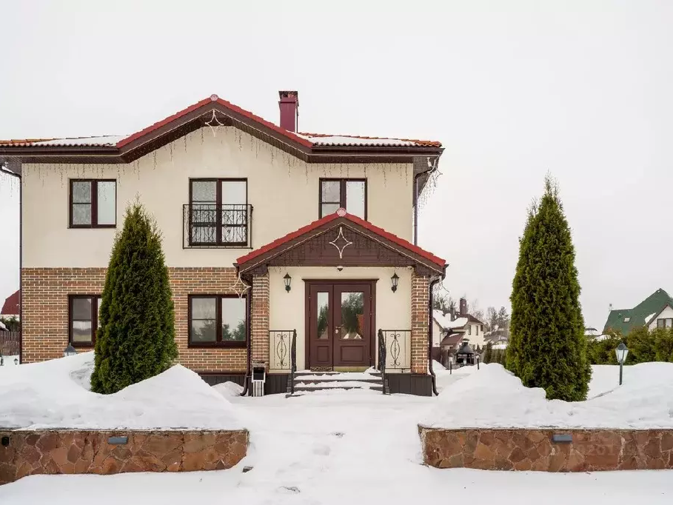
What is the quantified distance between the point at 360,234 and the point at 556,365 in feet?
17.2

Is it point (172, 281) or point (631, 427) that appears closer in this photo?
point (631, 427)

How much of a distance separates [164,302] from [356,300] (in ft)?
17.0

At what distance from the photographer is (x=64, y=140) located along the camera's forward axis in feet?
46.8

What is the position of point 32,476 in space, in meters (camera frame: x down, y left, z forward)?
(2.93, 3.97, 6.85)

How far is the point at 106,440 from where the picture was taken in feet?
22.9

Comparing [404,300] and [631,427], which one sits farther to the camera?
[404,300]

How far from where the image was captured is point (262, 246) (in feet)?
42.9

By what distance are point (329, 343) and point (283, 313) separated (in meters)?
1.35

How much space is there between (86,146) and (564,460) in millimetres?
12387

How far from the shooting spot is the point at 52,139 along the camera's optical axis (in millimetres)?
14293

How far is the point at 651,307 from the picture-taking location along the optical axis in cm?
3728

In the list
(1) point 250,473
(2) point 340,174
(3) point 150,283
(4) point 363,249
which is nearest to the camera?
(1) point 250,473

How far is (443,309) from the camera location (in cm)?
6402

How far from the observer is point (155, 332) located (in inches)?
345

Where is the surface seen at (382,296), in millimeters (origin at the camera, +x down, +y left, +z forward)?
(1084, -1130, 12819)

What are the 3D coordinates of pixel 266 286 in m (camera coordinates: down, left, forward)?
(0.80, 1.65, 12.37)

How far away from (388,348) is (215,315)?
4495 millimetres

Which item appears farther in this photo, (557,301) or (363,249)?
(363,249)

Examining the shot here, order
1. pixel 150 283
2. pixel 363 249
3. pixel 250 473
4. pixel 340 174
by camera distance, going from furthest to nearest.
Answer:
pixel 340 174
pixel 363 249
pixel 150 283
pixel 250 473

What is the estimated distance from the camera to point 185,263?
43.9ft

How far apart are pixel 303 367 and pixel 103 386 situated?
5.21 meters

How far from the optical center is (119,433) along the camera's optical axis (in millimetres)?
6990
